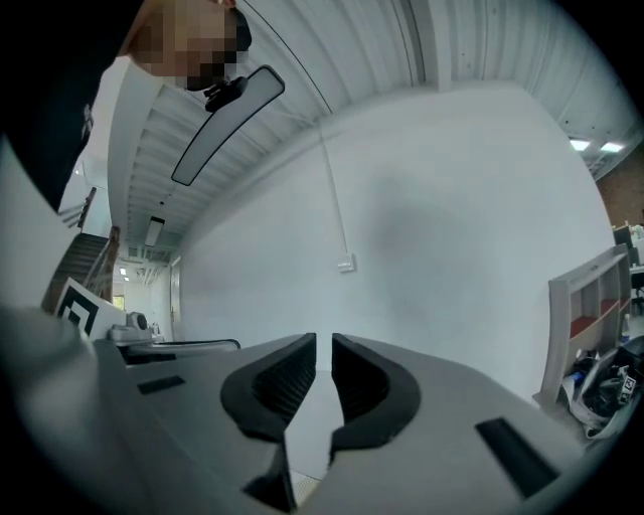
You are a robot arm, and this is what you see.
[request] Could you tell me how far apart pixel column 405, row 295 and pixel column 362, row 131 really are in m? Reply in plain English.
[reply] The distance from pixel column 405, row 295 to pixel column 362, row 131 is 1.116 meters.
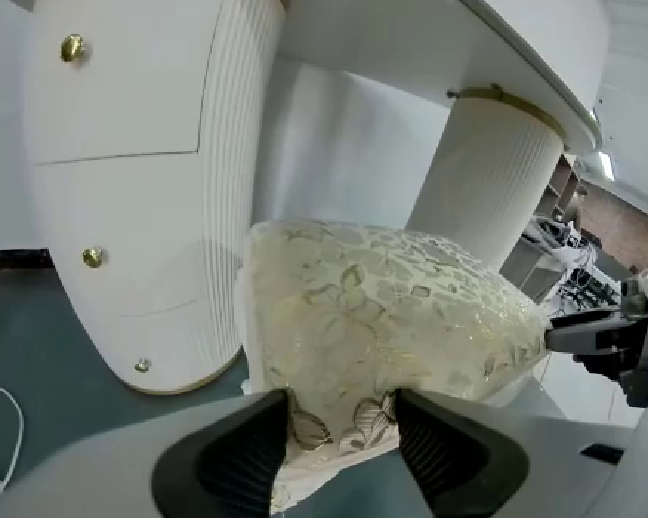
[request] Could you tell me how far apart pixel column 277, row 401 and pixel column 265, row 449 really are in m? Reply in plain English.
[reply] The distance from pixel column 277, row 401 to pixel column 265, row 449 is 0.019 meters.
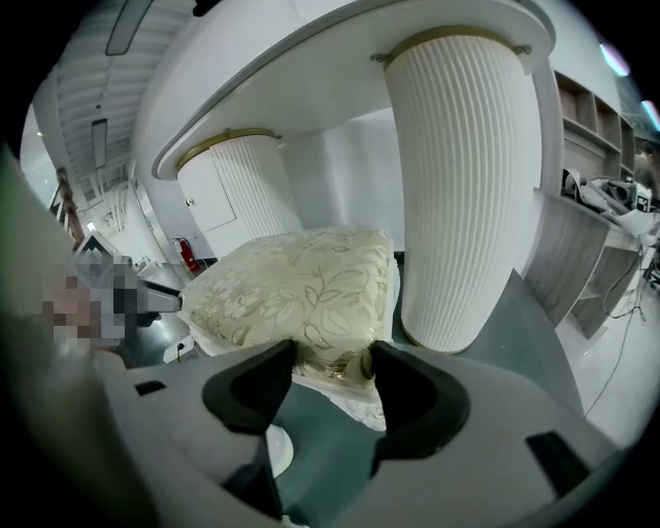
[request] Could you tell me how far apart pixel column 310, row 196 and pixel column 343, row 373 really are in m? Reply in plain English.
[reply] The distance from pixel column 310, row 196 to pixel column 343, row 373 is 0.605 meters.
